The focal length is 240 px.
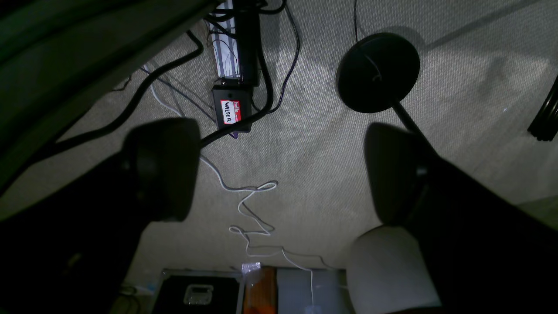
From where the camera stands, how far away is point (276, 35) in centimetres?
53.1

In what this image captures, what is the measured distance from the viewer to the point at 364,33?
519mm

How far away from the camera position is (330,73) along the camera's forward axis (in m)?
0.580

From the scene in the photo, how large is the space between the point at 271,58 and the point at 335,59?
0.151 metres

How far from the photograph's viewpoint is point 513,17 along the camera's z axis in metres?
0.490

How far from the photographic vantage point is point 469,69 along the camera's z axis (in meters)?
0.558

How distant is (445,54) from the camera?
0.540m

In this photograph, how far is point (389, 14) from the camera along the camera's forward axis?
49.3 centimetres

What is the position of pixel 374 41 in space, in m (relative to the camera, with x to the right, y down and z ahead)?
(0.205, -0.250, 0.515)

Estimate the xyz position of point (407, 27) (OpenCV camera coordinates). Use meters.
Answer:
(0.274, -0.278, 0.507)

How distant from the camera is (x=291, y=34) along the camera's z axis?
1.738 feet

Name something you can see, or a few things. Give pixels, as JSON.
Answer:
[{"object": "looping white wire", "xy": [250, 216]}]
